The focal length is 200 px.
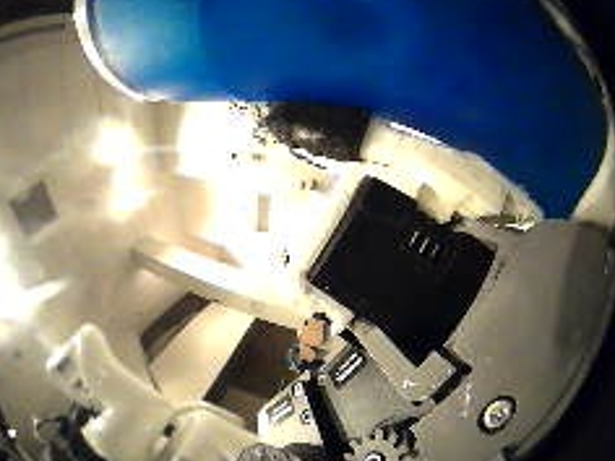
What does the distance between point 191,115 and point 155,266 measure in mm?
2590

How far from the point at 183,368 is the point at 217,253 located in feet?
7.466

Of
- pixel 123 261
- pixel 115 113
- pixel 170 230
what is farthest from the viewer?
pixel 170 230

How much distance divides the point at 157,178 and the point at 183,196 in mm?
595

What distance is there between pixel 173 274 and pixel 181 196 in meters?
1.441

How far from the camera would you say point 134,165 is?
213.2cm

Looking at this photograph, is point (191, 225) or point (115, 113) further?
point (191, 225)

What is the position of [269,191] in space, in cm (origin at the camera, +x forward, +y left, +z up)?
(291.1, 55.8, 58.6)

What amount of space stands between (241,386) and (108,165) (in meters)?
4.614

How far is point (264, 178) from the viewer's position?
110.59 inches

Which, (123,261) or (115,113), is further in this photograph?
(123,261)

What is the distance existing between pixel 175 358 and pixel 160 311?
3.838 feet

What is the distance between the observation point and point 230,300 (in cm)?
277.1

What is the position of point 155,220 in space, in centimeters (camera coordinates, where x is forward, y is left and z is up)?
(284.3, 265.2, 12.0)

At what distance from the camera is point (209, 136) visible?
2.483 meters

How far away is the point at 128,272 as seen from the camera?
8.186ft

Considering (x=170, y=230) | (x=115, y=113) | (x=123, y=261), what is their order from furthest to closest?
(x=170, y=230) > (x=123, y=261) > (x=115, y=113)

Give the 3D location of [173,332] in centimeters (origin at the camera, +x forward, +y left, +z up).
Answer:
(328.0, 262.8, -220.9)

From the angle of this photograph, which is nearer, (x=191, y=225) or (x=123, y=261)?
(x=123, y=261)

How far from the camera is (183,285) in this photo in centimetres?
280.9

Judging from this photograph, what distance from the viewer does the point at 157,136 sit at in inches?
94.16

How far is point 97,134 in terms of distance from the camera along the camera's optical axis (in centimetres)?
138.8

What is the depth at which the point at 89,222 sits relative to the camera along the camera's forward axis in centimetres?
163.7
